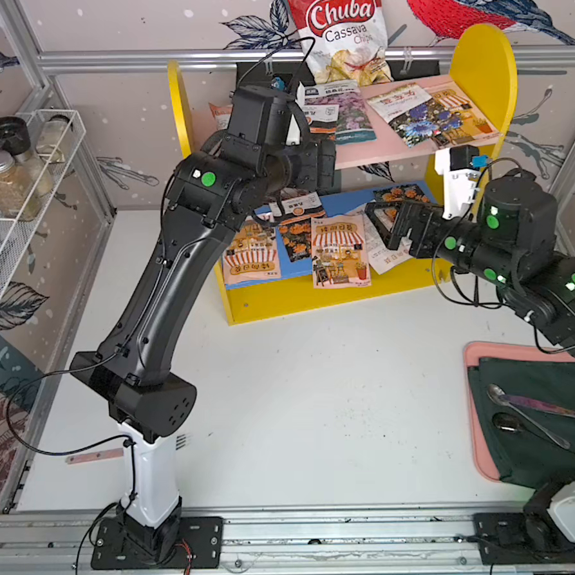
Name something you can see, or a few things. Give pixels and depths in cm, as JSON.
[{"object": "small metal spoon", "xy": [561, 444], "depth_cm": 83.8}, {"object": "colourful handled spoon", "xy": [496, 393], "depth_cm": 89.2}]
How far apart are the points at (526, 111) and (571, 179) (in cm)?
23.8
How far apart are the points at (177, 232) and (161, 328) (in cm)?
9.7
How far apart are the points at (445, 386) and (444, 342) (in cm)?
10.0
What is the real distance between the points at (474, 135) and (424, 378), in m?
0.471
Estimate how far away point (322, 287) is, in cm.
90.6
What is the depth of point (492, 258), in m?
0.532
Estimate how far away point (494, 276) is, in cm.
53.4
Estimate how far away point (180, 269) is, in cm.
46.7
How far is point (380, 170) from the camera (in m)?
1.226
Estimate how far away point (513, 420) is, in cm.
87.0
